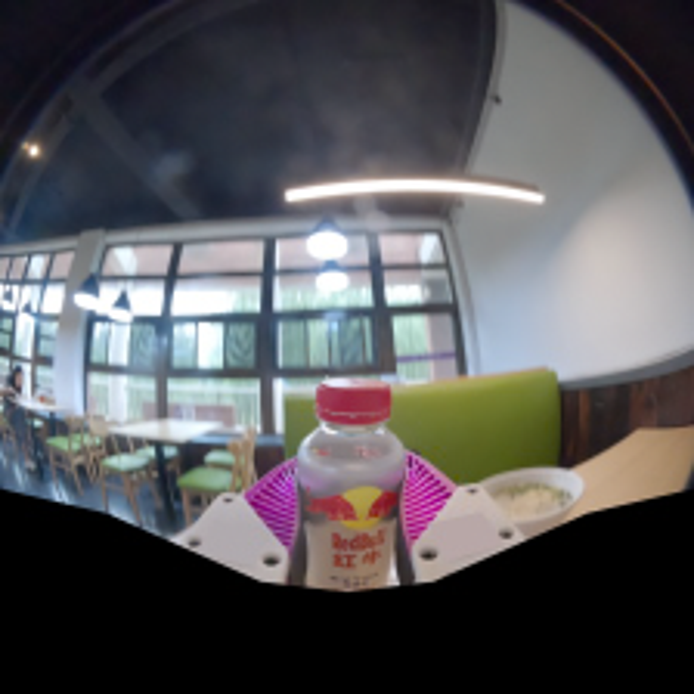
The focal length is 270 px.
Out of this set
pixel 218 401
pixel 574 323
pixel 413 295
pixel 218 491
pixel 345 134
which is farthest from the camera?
pixel 413 295

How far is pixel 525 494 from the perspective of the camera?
276 millimetres

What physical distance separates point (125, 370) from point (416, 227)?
13.746 feet

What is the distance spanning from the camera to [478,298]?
2.573 meters

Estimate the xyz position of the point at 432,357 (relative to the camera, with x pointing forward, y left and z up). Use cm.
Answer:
(299.8, -95.4, -14.1)

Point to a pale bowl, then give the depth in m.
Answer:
[531, 491], 0.279 m

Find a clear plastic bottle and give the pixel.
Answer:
(351, 497)

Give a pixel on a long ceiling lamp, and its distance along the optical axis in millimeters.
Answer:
(416, 187), 1052 millimeters

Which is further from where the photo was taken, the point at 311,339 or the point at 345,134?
the point at 311,339

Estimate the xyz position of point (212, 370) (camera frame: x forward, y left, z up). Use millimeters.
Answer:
(2823, 1566, -284)

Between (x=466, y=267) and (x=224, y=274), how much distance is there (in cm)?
289.1

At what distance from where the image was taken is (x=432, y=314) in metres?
3.103

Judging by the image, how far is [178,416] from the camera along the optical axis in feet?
8.681

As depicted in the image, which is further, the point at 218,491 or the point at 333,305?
the point at 333,305

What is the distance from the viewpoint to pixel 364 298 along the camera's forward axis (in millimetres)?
3147

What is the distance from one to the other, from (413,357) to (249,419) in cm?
197.1

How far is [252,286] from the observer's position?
10.098ft

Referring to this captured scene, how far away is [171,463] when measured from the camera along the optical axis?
2.119 m

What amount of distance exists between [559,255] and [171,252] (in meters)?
4.081

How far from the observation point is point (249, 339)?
2.953 meters

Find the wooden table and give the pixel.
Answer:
(636,466)
